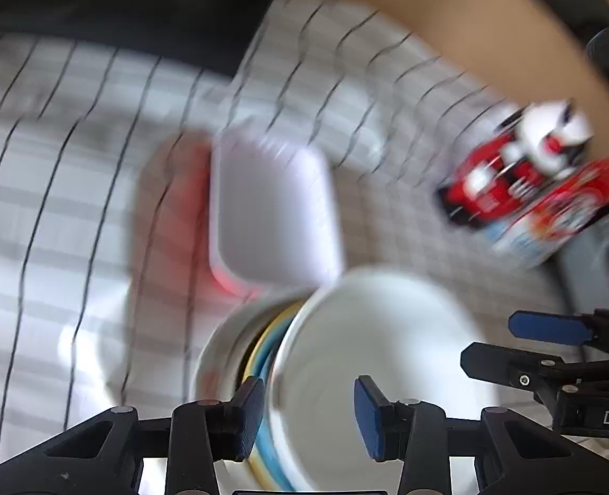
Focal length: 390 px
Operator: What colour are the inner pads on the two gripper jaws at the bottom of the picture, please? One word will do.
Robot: Blue
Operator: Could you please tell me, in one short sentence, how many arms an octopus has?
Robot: An octopus has eight arms.
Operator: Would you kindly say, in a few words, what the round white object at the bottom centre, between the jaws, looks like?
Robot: A plate or shallow bowl
Operator: What's the depth to the point at (34, 338), in mm?
Robot: 211
Operator: How far is the checked cloth at pixel (15, 204) from where the picture was taken, in mm?
Robot: 215
Operator: Work out how far the white rectangular tray at pixel (272, 214) is from the camera's viewpoint. Give it in mm.
Robot: 379
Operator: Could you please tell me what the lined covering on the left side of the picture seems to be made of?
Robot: Fabric or cloth
